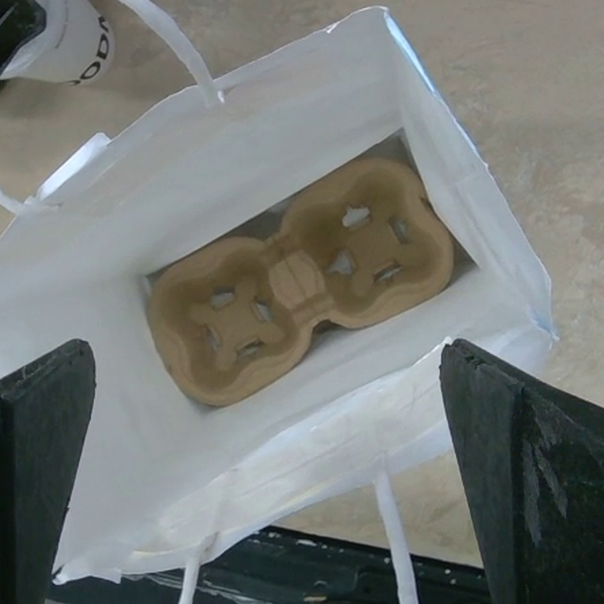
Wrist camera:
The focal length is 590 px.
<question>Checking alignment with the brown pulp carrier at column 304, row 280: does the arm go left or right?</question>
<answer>Pretty sure it's right.</answer>
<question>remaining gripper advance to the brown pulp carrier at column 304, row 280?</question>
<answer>That'd be 18.1 cm.</answer>
